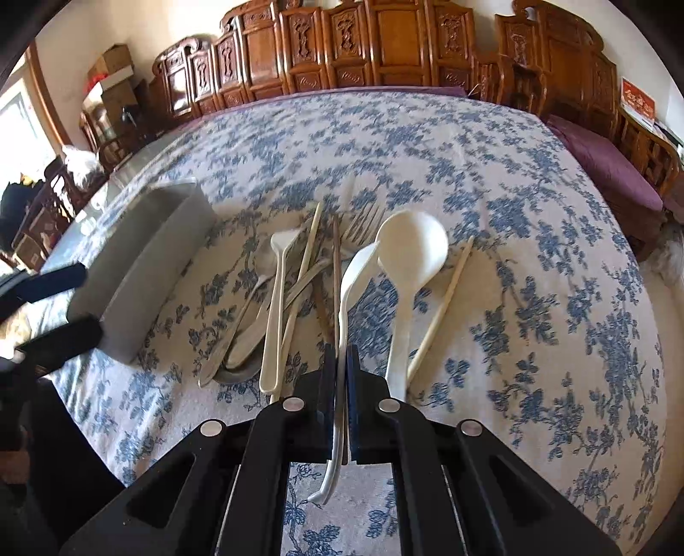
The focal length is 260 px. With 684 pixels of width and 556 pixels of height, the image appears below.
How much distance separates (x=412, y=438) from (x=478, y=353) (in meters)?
0.115

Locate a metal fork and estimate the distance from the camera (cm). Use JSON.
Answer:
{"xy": [364, 218], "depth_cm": 24.0}

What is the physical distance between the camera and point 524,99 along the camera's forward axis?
510 mm

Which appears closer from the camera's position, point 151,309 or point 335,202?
point 151,309

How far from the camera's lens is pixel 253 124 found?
49.0cm

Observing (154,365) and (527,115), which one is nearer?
(154,365)

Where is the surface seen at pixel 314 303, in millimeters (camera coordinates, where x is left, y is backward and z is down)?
(19, -194, 11)

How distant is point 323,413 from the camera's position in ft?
0.254

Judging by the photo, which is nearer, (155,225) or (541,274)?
(541,274)

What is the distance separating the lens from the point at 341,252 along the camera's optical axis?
22.0cm

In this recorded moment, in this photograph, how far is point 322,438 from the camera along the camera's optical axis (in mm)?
69

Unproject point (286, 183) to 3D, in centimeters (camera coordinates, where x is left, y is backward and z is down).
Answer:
(6.6, -29.9, -12.8)

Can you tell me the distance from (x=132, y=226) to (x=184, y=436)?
27.1cm

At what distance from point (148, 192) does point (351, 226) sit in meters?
0.282

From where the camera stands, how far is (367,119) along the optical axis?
0.398 m

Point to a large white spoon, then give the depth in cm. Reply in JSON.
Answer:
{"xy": [413, 244], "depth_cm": 18.3}

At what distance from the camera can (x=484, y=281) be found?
0.182m

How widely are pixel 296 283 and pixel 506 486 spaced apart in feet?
0.597

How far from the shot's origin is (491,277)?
0.601 ft
